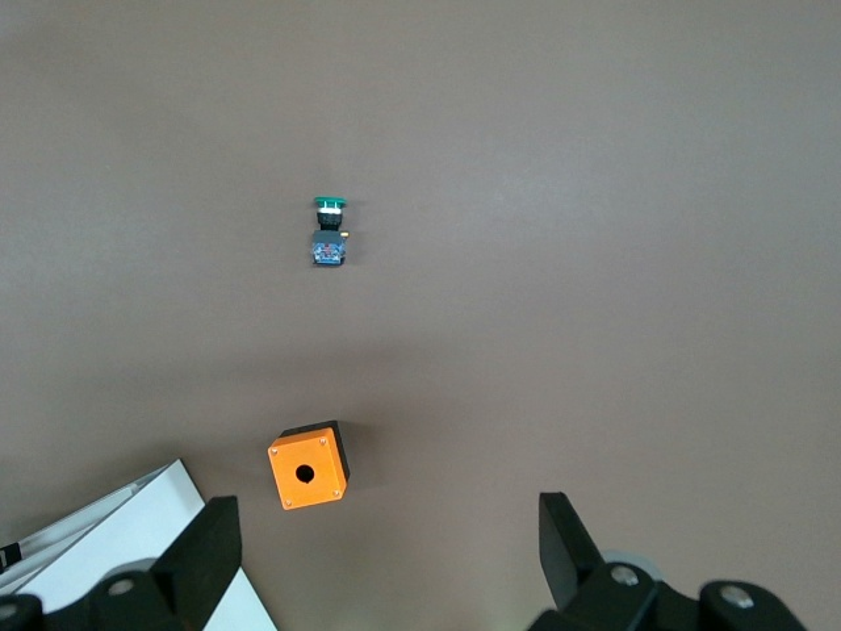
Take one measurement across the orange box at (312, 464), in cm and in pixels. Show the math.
True size: about 8.4 cm
Edge pixels: (273, 473), (344, 458)
Size in pixels = sqrt((344 - 273)^2 + (473 - 458)^2) = 73 px
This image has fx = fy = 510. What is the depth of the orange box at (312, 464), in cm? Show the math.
Distance = focal length * true size / size in pixels = 510 * 8.4 / 73 = 58.7 cm
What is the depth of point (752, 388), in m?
0.632
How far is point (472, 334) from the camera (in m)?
0.634
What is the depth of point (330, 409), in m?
0.650
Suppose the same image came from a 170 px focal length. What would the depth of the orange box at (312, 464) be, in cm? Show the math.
Distance = focal length * true size / size in pixels = 170 * 8.4 / 73 = 19.6 cm
